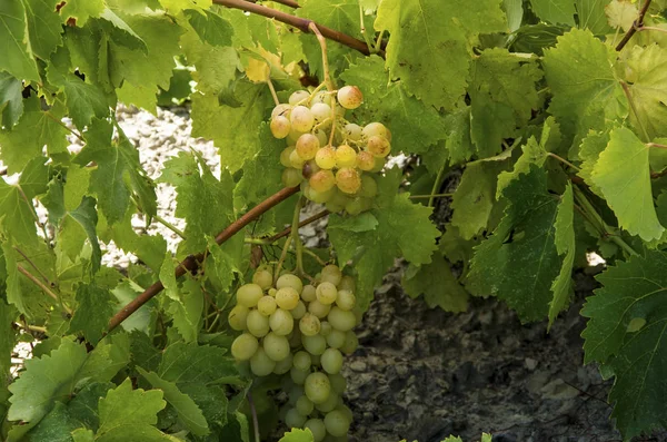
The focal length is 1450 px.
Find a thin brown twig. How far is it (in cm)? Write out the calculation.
Location: (201, 256)
Endpoints: (108, 327), (297, 187)
Span in pixels = sqrt((297 - 108)**2 + (327 - 187)**2) = 235 px
Physical span ~ 18.6 cm
Distance = focal length * physical span / span in pixels = 1450 * 18.6 / 235 = 114.8 cm
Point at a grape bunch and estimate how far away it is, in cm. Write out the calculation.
Location: (330, 148)
Endpoints: (295, 92), (368, 208)
Span in pixels = sqrt((368 - 295)**2 + (208 - 92)**2) = 137 px
Physical span ~ 10.5 cm
Distance = focal length * physical span / span in pixels = 1450 * 10.5 / 137 = 111.1 cm
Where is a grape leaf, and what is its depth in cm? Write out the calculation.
Location: (520, 249)
Endpoints: (511, 307), (535, 166)
Span in pixels = sqrt((535 - 511)**2 + (307 - 166)**2) = 143 px
Physical span ~ 11.2 cm
Distance = focal length * physical span / span in pixels = 1450 * 11.2 / 143 = 113.6 cm
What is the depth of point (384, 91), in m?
1.156
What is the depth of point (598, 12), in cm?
118.6
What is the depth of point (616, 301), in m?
1.088
